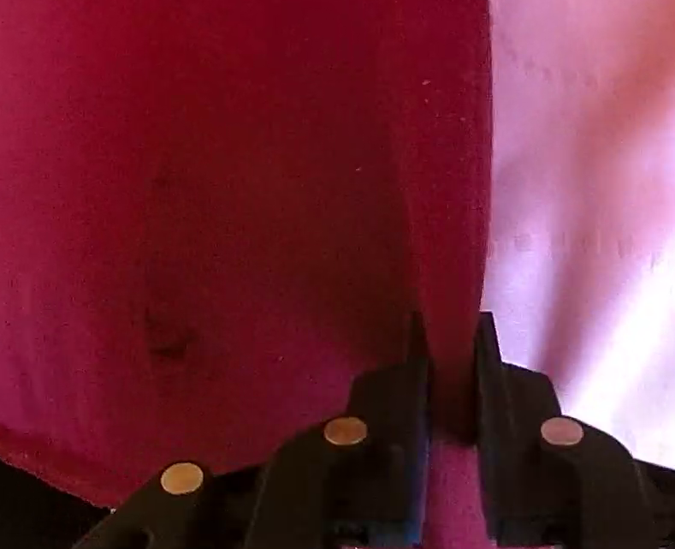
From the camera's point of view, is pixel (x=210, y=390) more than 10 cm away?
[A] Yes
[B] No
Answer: A
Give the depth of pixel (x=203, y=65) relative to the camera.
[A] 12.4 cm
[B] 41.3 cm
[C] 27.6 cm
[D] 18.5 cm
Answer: D
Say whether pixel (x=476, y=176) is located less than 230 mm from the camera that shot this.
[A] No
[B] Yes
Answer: B
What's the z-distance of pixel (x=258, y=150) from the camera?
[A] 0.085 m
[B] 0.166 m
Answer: B
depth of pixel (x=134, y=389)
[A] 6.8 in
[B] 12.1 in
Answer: A
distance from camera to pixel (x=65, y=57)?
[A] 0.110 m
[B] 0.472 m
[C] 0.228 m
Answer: C
